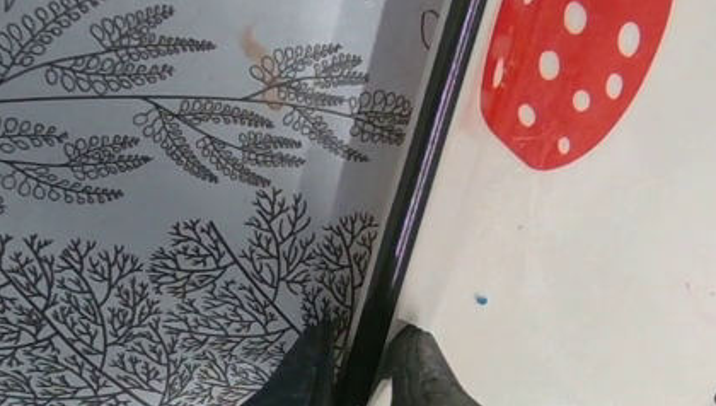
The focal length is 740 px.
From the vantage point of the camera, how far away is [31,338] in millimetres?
131

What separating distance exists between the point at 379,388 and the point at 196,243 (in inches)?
2.05

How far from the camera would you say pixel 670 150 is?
0.158m

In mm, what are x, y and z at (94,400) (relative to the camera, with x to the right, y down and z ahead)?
(-51, 38, 141)

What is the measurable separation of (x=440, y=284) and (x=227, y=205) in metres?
0.048

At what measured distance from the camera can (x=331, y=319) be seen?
0.150 meters

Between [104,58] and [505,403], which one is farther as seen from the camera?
[505,403]

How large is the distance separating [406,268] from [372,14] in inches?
1.99

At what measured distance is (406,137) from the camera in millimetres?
138

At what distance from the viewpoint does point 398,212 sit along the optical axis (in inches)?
5.58

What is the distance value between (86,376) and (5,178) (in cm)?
4.2

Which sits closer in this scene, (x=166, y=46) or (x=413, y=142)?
(x=166, y=46)

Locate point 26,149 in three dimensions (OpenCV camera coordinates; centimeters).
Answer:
(-5.2, -0.8, 11.7)

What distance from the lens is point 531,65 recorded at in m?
0.139

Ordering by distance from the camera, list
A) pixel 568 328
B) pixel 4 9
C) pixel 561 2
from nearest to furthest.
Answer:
pixel 4 9
pixel 561 2
pixel 568 328

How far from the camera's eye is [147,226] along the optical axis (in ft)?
0.424

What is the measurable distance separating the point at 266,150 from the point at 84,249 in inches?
1.40

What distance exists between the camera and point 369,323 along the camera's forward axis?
14.8 cm

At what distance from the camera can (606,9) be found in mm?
139

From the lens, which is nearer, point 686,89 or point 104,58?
point 104,58

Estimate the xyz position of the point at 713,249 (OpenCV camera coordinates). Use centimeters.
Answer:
(8.7, 1.2, 17.5)

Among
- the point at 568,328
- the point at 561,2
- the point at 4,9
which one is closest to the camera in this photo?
the point at 4,9

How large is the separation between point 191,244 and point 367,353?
4.3 centimetres
